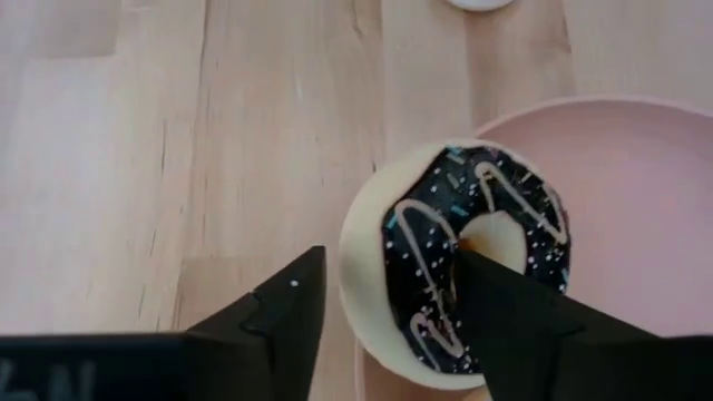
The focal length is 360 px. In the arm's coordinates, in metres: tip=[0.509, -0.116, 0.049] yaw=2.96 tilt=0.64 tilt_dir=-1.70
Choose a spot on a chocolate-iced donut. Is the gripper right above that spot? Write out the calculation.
Chocolate-iced donut: at (439, 262)
Where the gripper would land: (392, 267)
Error right in the image: about 0.012 m
Error up in the image: about 0.000 m
Image right, in the arm's axes = (cos(yaw), sin(yaw)) = (cos(2.96), sin(2.96)) = (-0.984, 0.181)
Image up, in the arm's axes = (-sin(yaw), cos(yaw)) = (-0.181, -0.984)
Move = error right * image right + error up * image up = 0.012 * (-0.984, 0.181) + 0.000 * (-0.181, -0.984) = (-0.012, 0.002) m
Target = tip + move = (0.509, -0.116) + (-0.012, 0.002) = (0.497, -0.114) m
Distance to move = sqrt((-0.012)^2 + 0.002^2) = 0.012 m
Lined up (within 0.02 m)? 0.012 < 0.02, so yes
